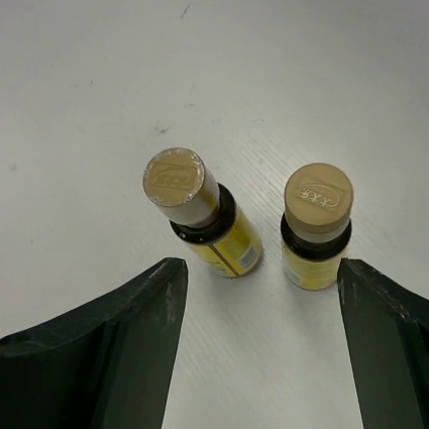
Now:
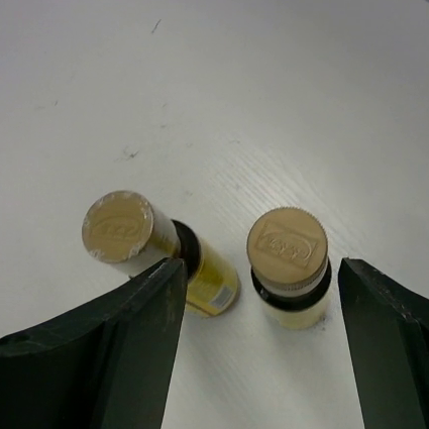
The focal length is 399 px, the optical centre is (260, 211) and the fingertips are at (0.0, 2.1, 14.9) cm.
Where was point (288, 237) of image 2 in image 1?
[319, 187]
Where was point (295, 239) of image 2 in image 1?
[325, 189]
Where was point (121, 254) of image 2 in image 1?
[177, 200]
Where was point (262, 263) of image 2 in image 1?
[297, 208]
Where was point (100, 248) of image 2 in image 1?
[159, 195]
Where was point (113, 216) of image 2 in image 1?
[169, 168]
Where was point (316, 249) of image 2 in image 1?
[343, 198]
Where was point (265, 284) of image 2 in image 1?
[296, 229]
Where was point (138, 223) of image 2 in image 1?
[191, 174]
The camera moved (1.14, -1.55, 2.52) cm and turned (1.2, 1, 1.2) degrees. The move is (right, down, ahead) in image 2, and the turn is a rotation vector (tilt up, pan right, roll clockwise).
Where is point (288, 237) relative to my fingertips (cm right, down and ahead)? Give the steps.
Match in image 1: (319, 187)
Lens distortion: small
With the camera's turn undone = (319, 187) rotated by (-1.2, -1, -1.2) degrees = (311, 194)
Parallax in y = 194 - 237 = -43 px
Pixels from centre = 194 - 211 = -17 px
Depth = (focal length * move down - pixels from centre * move ahead) / parallax = (399 * (-1.55) - (-17) * 2.52) / (-43) = (-618.45 - (-42.84)) / (-43) = -575.61 / (-43) = 13.4 cm
Right of the camera = (x - centre x) * depth / focal length = (288 - 260) * 13.4 / 399 = 0.9 cm
Down from the camera = (y - centre y) * depth / focal length = (237 - 211) * 13.4 / 399 = 0.9 cm
Offset = (right, down, depth) - fingertips = (0.9, 0.9, 13.4) - (0.0, 2.1, 14.9) = (0.9, -1.2, -1.5) cm
Between the fingers? no
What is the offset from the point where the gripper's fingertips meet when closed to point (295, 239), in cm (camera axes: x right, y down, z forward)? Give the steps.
Match in image 1: (325, 189)
Lens distortion: small
With the camera's turn undone = (325, 189) rotated by (-1.2, -1, -1.2) degrees = (317, 196)
Parallax in y = 196 - 239 = -43 px
Pixels from centre = 196 - 211 = -15 px
Depth = (focal length * move down - pixels from centre * move ahead) / parallax = (399 * (-1.55) - (-15) * 2.52) / (-43) = (-618.45 - (-37.8)) / (-43) = -580.65 / (-43) = 13.5 cm
Right of the camera = (x - centre x) * depth / focal length = (295 - 260) * 13.5 / 399 = 1.2 cm
Down from the camera = (y - centre y) * depth / focal length = (239 - 211) * 13.5 / 399 = 0.9 cm
Offset = (right, down, depth) - fingertips = (1.2, 0.9, 13.5) - (0.0, 2.1, 14.9) = (1.2, -1.2, -1.4) cm
Between the fingers? maybe
